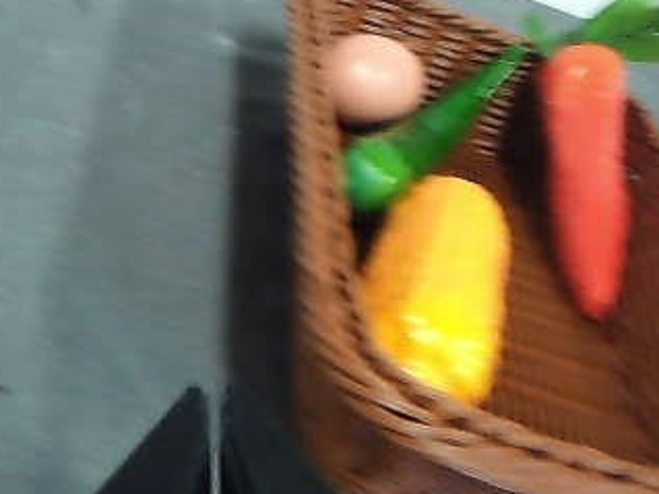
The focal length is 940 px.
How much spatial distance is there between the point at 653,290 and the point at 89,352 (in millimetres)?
245

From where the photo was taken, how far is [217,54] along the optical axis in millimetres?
476

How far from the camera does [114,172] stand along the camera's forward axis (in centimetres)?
36.0

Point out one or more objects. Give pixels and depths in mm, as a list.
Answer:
- orange-yellow corn [438,284]: 289 mm
- small peach-coloured ball [370,73]: 432 mm
- red-orange carrot [587,170]: 439 mm
- green pepper [426,131]: 418 mm

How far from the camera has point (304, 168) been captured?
11.81 inches

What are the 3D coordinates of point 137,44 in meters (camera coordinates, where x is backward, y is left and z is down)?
(-0.446, 0.093, -0.099)

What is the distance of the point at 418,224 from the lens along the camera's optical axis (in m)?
0.326

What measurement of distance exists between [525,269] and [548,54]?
0.126 metres

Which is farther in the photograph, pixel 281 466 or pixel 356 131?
pixel 356 131

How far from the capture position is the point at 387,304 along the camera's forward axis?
28.0cm

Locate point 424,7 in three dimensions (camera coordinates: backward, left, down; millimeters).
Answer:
(-474, -48, -121)

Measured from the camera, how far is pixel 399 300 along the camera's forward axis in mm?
279

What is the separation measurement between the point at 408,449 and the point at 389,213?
149 mm

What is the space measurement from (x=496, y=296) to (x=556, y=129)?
168mm

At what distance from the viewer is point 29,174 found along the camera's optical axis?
0.336 meters

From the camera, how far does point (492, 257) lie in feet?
1.070

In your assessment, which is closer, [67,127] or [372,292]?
[372,292]

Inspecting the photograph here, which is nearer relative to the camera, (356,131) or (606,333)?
(606,333)
